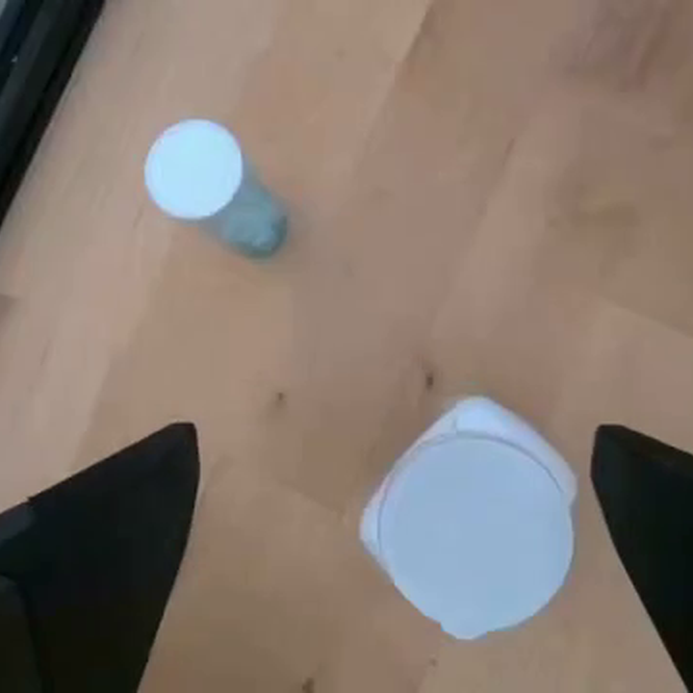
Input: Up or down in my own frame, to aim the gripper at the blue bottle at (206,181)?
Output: up
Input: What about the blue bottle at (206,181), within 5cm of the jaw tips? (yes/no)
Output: no
